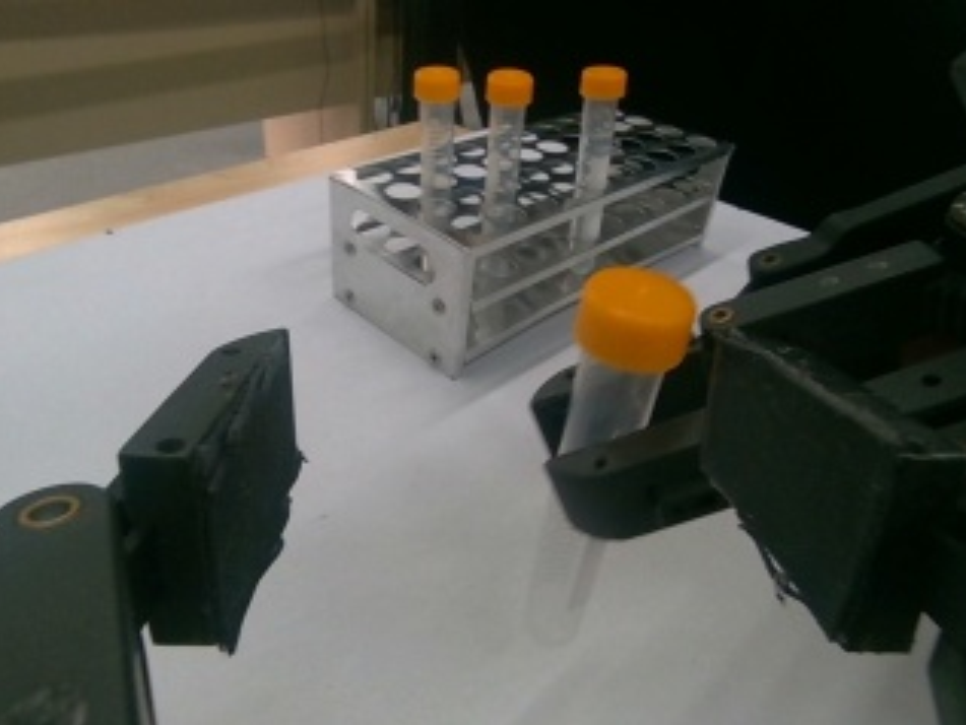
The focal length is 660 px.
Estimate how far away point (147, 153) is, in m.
2.346
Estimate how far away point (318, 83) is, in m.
1.722
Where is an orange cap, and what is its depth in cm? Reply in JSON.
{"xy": [635, 312], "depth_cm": 11.8}
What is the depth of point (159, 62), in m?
1.466
